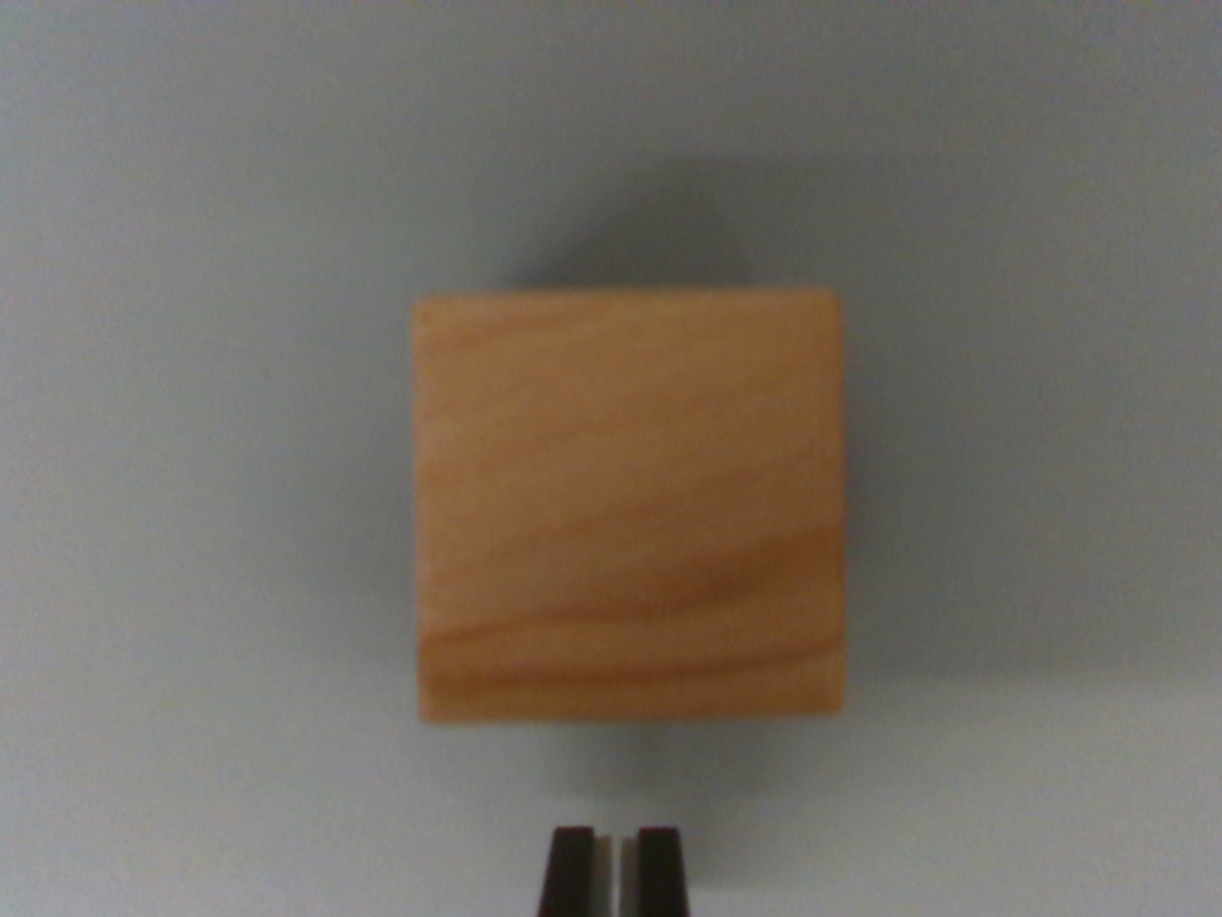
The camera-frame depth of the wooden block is 11.6 centimetres.
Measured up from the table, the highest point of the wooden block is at 4.2 centimetres.
